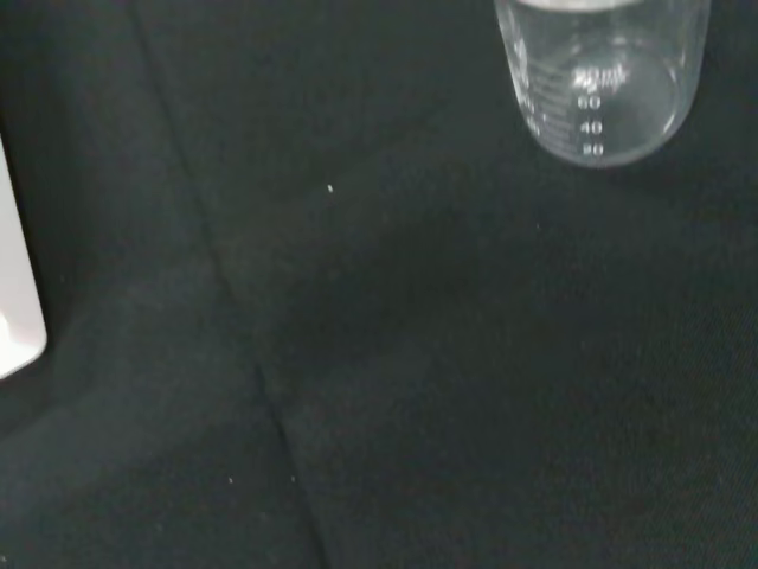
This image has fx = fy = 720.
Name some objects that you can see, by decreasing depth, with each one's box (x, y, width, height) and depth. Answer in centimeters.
white plastic object: [0, 149, 47, 230]; 24.1 cm
clear glass beaker: [495, 0, 216, 167]; 17.9 cm

